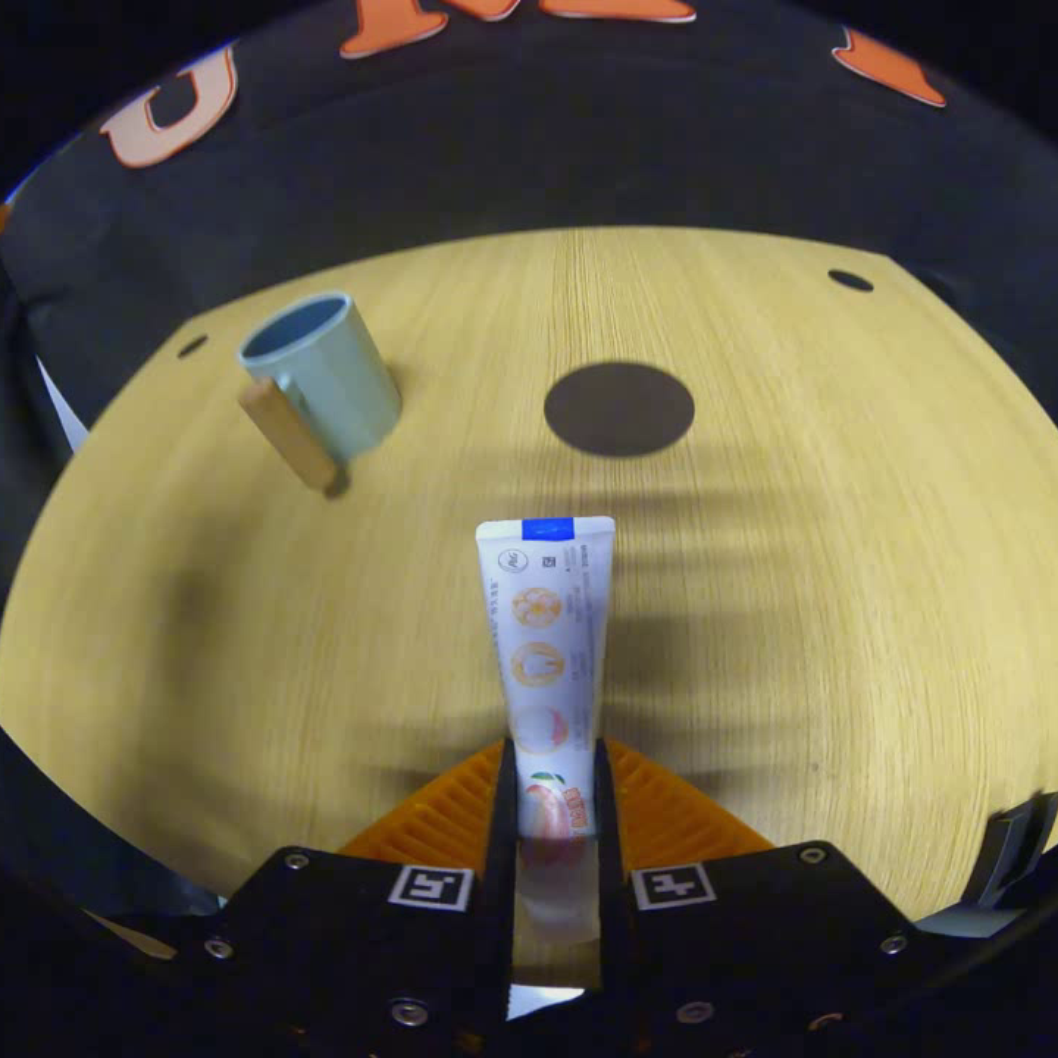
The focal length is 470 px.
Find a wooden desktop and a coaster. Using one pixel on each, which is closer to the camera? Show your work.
Wooden desktop: pixel (854, 588), depth: about 18.6 cm
Coaster: pixel (619, 409), depth: about 26.3 cm
Depths: 18.6 < 26.3
Closer to the camera: wooden desktop
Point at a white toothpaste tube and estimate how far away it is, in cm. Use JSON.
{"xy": [545, 617], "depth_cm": 11.1}
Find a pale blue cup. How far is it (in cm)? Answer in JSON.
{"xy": [322, 375], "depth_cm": 21.4}
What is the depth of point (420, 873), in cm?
6.5
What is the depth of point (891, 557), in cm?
19.1
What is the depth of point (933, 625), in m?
0.17
